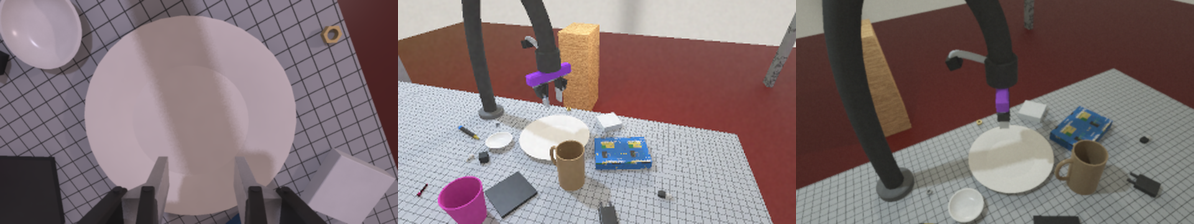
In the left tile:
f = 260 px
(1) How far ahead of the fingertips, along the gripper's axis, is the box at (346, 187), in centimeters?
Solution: 10.5
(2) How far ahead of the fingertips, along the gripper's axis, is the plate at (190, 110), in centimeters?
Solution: 12.4
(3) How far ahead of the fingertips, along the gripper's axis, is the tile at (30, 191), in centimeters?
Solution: 12.0
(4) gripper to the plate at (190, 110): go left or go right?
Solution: left
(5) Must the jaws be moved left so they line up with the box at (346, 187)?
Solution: No
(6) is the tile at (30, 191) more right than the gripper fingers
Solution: No
